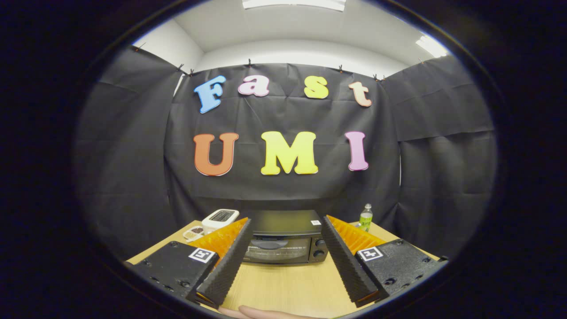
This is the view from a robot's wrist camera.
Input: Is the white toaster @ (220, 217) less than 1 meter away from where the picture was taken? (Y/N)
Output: Y
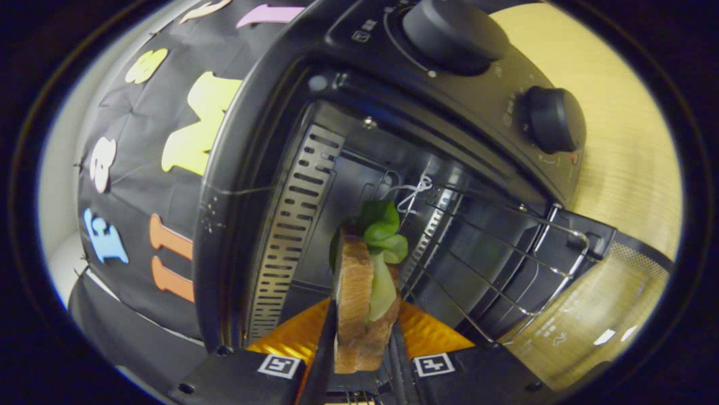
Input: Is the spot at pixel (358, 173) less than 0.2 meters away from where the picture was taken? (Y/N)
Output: N
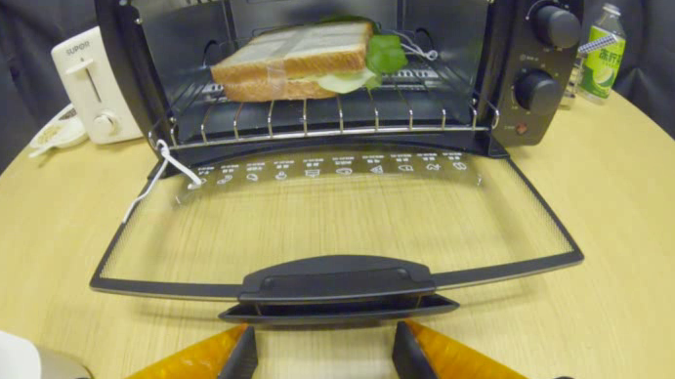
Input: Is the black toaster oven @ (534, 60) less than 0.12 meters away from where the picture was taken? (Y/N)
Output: N
